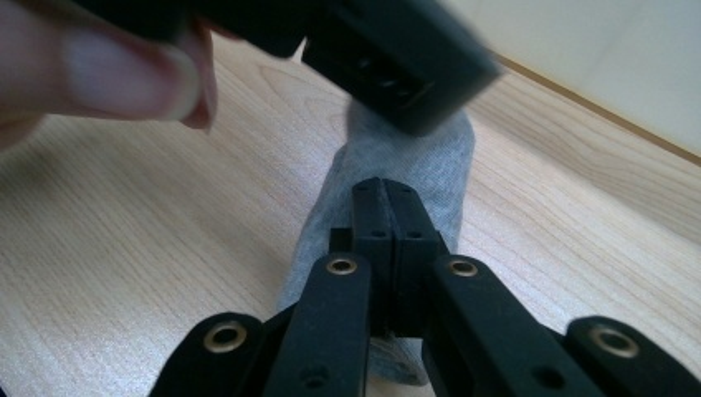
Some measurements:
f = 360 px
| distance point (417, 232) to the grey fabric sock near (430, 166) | 1.0 inches |
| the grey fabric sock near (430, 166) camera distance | 3.8 inches |
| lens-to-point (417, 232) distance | 3.0 inches |
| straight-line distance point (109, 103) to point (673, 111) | 7.4 inches |
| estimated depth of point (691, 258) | 5.1 inches |
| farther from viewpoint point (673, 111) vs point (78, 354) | point (673, 111) |
